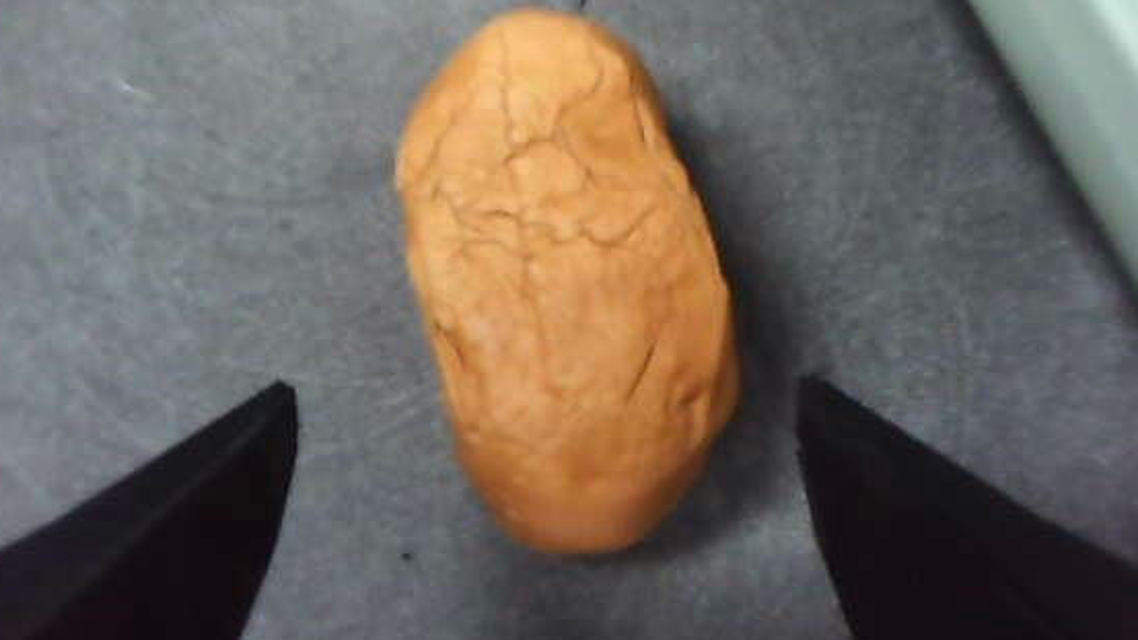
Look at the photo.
[INFO] the grey desk z distance from camera: 0.210 m.
[INFO] the orange-brown crusty oval potato span: 0.088 m.
[INFO] width (the orange-brown crusty oval potato): 0.046 m.
[INFO] the orange-brown crusty oval potato z-depth: 0.138 m.
[INFO] straight-line distance the orange-brown crusty oval potato located at [564, 274] to the grey desk located at [180, 9]: 0.124 m.
